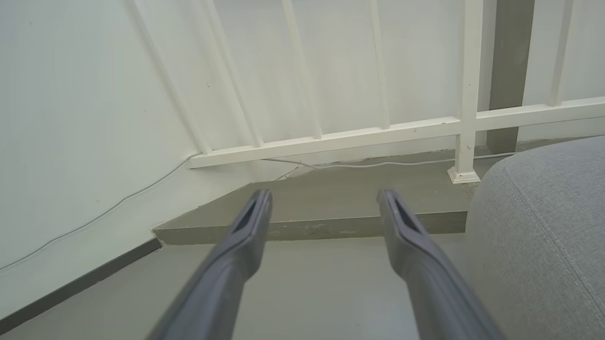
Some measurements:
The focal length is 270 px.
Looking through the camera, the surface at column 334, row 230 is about 75.4 cm away.
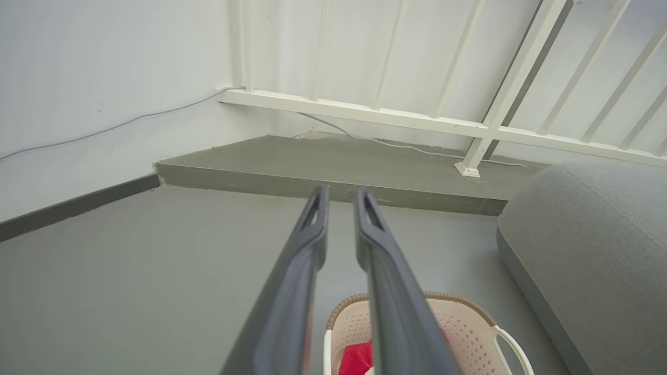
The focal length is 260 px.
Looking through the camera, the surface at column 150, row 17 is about 51.1 cm away.
